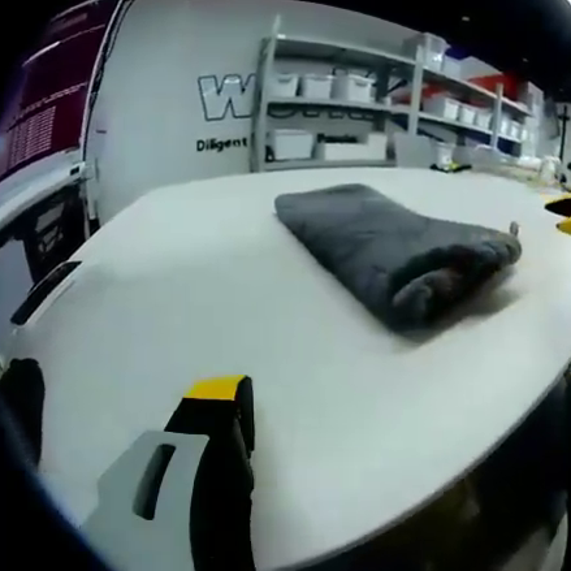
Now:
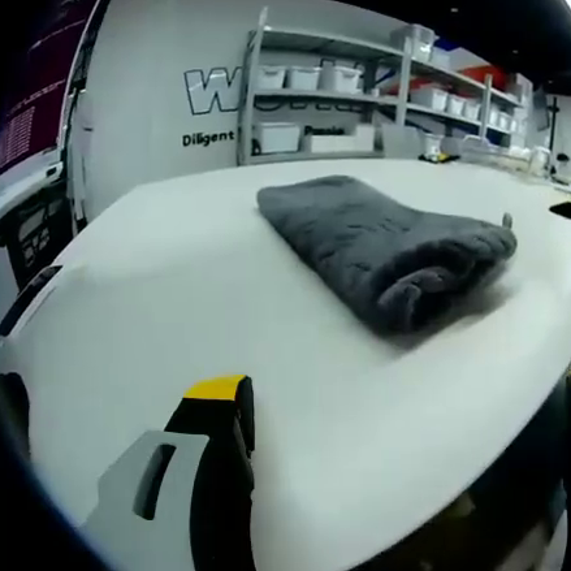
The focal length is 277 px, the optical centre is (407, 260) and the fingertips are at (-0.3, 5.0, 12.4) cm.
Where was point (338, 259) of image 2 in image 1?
[355, 262]
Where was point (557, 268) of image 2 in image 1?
[562, 274]
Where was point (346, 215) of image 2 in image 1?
[361, 221]
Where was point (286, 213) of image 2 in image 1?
[304, 219]
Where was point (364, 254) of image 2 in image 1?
[379, 257]
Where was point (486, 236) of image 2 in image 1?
[493, 242]
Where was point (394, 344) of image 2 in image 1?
[404, 342]
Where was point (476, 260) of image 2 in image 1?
[483, 264]
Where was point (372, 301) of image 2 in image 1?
[386, 301]
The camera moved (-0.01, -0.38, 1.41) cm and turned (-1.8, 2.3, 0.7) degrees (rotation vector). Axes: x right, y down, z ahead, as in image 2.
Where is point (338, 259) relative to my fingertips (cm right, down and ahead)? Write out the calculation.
Match in image 1: (355, 262)
Lens distortion: small
Without the rotation = (355, 262) rotated by (1.8, -2.3, -0.7) degrees = (343, 254)
Shift in x = 343 - 338 = 5 px, too small to triangulate
Depth ~ 20.1 cm
Right of the camera = (x - centre x) * depth / focal length = (338 - 407) * 20.1 / 277 = -5.0 cm
Down from the camera = (y - centre y) * depth / focal length = (259 - 260) * 20.1 / 277 = -0.1 cm
Offset = (right, down, depth) - fingertips = (-5.0, -0.1, 20.1) - (-0.3, 5.0, 12.4) = (-4.7, -5.1, 7.7) cm
Between the fingers? no
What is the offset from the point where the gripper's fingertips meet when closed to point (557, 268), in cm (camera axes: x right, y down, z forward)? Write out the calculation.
Match in image 1: (562, 274)
Lens distortion: too large to triangulate
Depth ~ 28.5 cm
Right of the camera ~ 17.2 cm
Down from the camera ~ 1.0 cm
Offset = (right, down, depth) - fingertips = (17.2, 1.0, 28.5) - (-0.3, 5.0, 12.4) = (17.5, -4.0, 16.1) cm
Between the fingers? no
